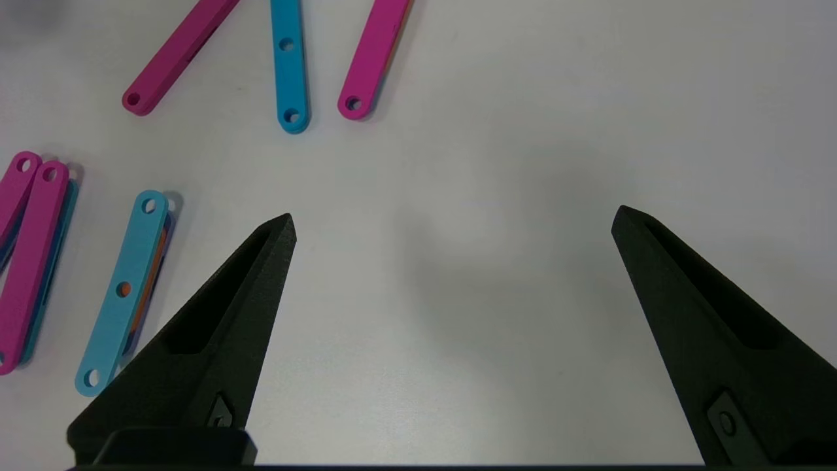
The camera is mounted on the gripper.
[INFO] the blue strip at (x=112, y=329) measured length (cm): 11.7
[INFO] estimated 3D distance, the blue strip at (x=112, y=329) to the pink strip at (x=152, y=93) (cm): 14.7
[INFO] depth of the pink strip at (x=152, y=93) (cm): 26.9
